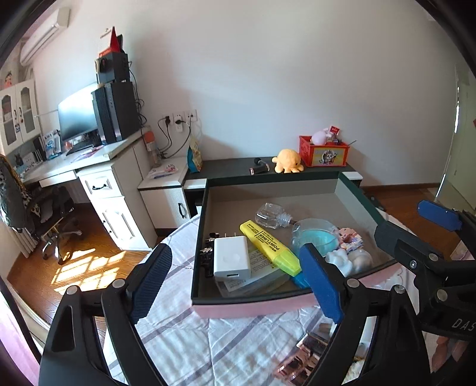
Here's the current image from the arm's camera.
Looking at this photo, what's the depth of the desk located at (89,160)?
0.738 meters
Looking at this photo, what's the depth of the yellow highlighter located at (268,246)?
0.209 meters
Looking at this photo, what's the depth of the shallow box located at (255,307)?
0.161 meters
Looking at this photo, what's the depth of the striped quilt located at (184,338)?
0.156 meters
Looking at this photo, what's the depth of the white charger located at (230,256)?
0.193 meters
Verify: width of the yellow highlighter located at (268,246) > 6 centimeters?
no
